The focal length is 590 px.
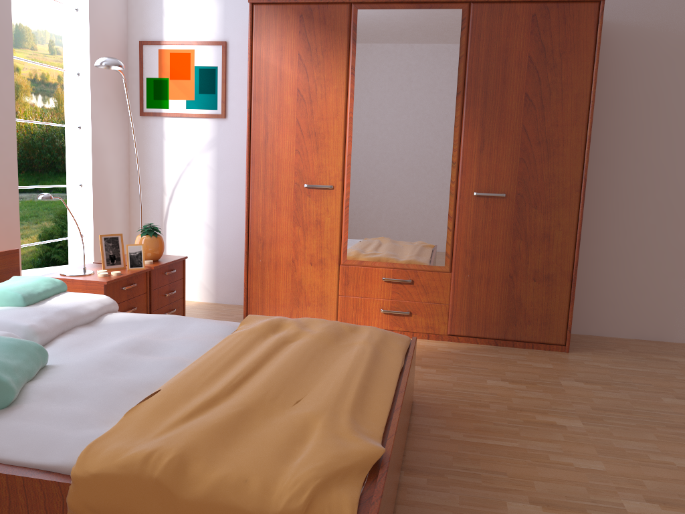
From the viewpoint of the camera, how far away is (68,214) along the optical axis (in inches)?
156

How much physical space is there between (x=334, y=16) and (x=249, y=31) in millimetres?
522

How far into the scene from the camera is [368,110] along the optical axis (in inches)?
138

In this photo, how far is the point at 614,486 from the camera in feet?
6.55

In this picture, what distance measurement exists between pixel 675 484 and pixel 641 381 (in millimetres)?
1114

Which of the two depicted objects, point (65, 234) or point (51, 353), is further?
point (65, 234)

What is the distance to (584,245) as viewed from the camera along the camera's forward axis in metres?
3.84

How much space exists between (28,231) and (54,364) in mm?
3975

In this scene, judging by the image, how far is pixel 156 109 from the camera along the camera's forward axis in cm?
423

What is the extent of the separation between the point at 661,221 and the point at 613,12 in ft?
4.34

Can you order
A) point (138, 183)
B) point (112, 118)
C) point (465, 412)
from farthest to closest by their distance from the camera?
point (138, 183), point (112, 118), point (465, 412)

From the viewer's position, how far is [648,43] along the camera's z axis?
3.61 meters

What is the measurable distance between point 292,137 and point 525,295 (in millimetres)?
1687

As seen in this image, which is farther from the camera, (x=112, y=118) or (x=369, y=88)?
(x=112, y=118)

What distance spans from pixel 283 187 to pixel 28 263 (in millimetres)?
3183

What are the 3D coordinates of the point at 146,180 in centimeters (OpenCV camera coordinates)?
(-143, -56, 433)

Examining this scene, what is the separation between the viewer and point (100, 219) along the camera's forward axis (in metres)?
4.02

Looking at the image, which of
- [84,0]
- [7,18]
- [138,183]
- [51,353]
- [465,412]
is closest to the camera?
[51,353]

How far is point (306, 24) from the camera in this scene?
11.5 feet

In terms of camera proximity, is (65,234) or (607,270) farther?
(65,234)

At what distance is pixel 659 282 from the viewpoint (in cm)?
379

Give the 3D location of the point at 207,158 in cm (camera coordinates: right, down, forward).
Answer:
(-96, -70, 422)

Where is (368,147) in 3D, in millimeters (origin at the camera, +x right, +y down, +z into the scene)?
(158, -653, 3544)
